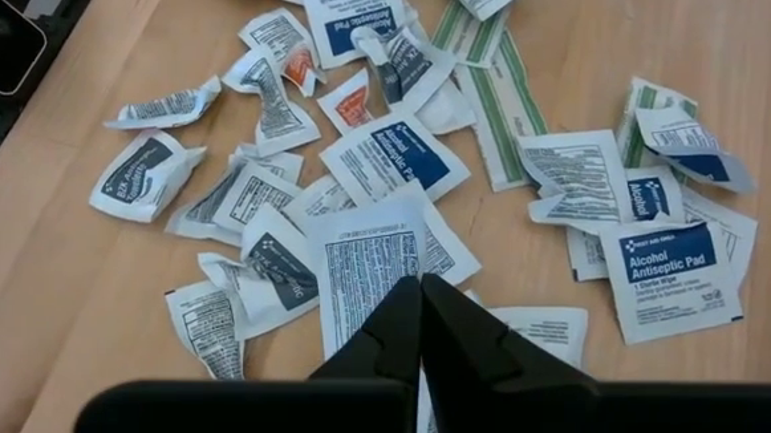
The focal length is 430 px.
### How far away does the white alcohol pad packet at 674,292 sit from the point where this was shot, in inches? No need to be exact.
7 in.

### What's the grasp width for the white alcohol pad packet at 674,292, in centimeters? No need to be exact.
5 cm.

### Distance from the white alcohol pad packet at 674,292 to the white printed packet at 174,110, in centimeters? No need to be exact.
25 cm.

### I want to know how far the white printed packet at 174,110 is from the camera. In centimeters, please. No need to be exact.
22 cm.

